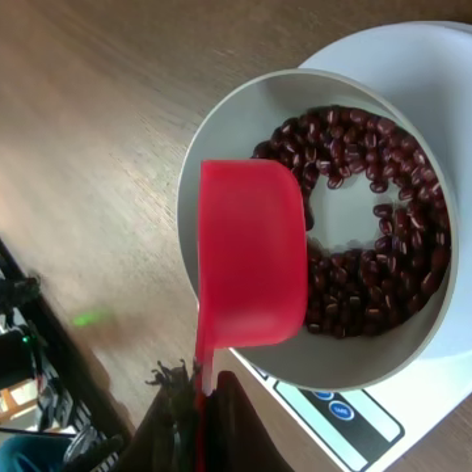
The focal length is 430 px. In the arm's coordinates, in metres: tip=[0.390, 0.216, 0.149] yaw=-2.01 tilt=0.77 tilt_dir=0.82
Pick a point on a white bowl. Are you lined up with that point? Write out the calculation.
White bowl: at (186, 165)
Spot straight below the gripper: (389, 281)
Gap right in the picture ≈ -0.080 m
Gap up in the picture ≈ 0.043 m
Picture right, in the arm's axes = (cos(yaw), sin(yaw)) = (cos(-2.01), sin(-2.01)) = (-0.425, -0.905)
Picture up, in the arm's axes = (-sin(yaw), cos(yaw)) = (0.905, -0.425)
Move = gap right × picture right + gap up × picture up = -0.080 × (-0.425, -0.905) + 0.043 × (0.905, -0.425) = (0.073, 0.054) m
Goal = tip + move = (0.390, 0.216) + (0.073, 0.054) = (0.463, 0.270) m
Length of the move = √(0.073² + 0.054²) = 0.091 m
Lined up (within 0.02 m)? 0.091 ≥ 0.02, so no
